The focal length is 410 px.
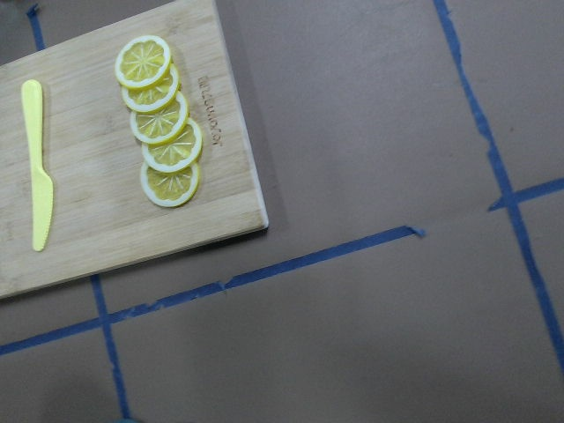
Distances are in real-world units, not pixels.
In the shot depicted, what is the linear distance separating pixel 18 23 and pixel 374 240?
1.482 feet

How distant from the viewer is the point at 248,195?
37.8 cm

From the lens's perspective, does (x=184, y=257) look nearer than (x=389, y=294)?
No

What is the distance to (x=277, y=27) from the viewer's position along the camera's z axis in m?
0.40

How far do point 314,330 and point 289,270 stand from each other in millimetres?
60

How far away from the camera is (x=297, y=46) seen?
39.6 cm

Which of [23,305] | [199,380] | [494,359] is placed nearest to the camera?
[494,359]

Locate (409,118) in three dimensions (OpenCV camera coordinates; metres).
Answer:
(0.115, -0.084, 0.373)

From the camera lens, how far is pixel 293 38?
39.8 cm

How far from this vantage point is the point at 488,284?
351 mm

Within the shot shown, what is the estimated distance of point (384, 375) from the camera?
1.182 ft

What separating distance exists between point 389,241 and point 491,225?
0.09 metres

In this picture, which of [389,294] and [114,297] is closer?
[389,294]

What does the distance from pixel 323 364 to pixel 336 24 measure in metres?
0.32

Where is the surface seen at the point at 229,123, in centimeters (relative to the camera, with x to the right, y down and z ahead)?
(-5.1, -8.2, 38.5)

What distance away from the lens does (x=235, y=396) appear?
381 mm

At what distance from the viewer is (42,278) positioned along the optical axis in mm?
406

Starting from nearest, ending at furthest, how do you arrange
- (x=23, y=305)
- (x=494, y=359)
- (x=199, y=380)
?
(x=494, y=359) < (x=199, y=380) < (x=23, y=305)

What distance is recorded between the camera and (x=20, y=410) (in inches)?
16.35

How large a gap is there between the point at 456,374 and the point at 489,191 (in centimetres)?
16.1

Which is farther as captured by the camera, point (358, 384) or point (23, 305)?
point (23, 305)

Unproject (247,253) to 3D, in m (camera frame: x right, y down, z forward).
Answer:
(-0.034, 0.041, 0.390)

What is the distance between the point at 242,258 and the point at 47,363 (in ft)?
0.76
